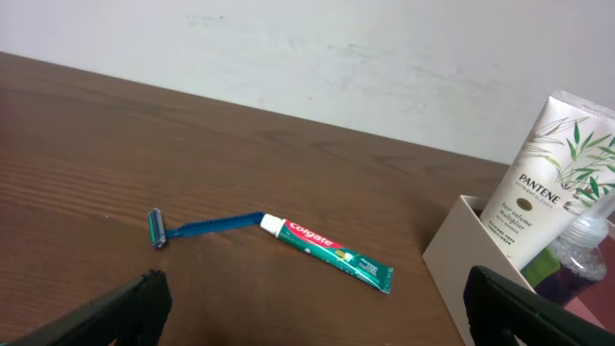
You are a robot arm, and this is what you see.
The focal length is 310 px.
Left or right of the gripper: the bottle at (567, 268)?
right

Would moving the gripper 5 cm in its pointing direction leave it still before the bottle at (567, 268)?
yes

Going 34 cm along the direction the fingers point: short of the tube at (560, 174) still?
no

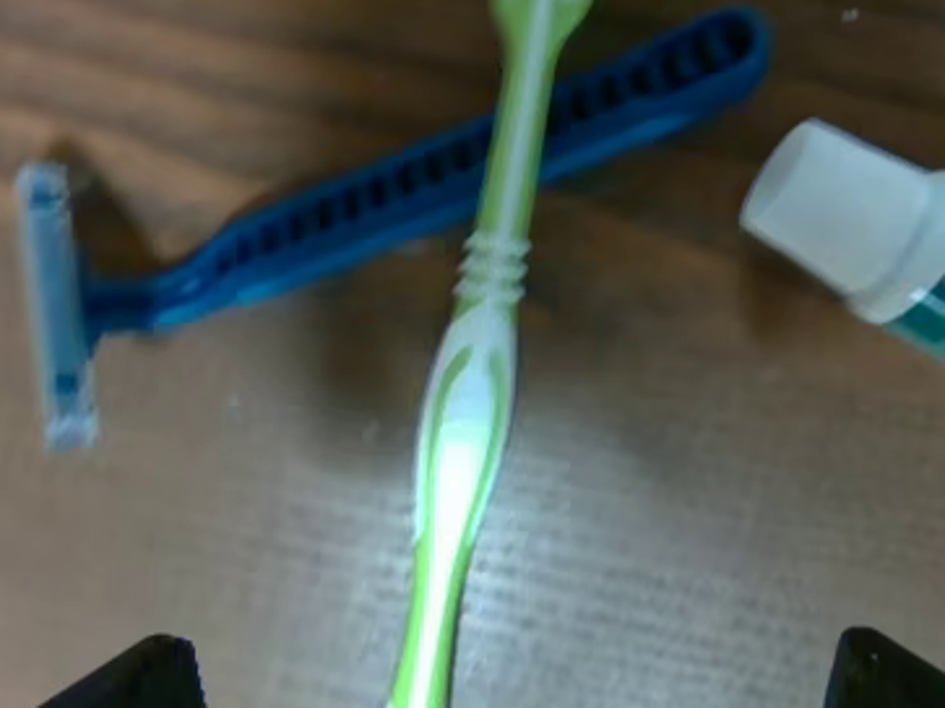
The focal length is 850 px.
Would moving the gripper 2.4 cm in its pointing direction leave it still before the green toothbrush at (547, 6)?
yes

